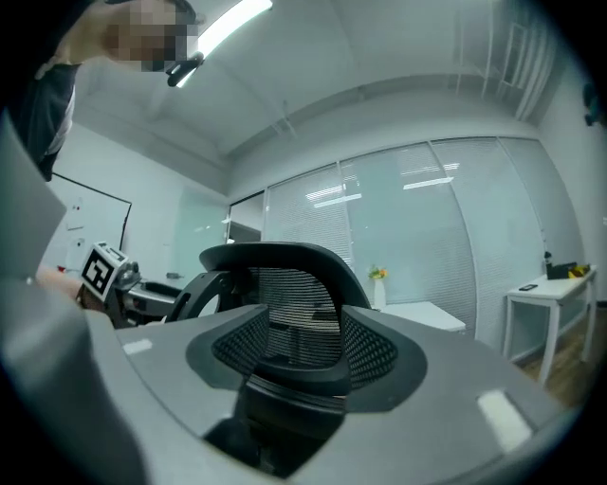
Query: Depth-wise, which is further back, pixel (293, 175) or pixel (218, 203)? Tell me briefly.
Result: Between pixel (218, 203) and pixel (293, 175), the one that lies farther from the camera is pixel (218, 203).
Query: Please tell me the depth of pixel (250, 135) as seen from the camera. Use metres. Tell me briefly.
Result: Seen from the camera, pixel (250, 135) lies at a depth of 2.11 m.
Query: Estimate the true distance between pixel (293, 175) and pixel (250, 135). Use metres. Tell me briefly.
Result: The distance from pixel (293, 175) to pixel (250, 135) is 1.28 m.
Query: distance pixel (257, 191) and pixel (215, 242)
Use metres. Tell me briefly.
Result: In the real scene, pixel (257, 191) and pixel (215, 242) are separated by 1.08 m, point to point.
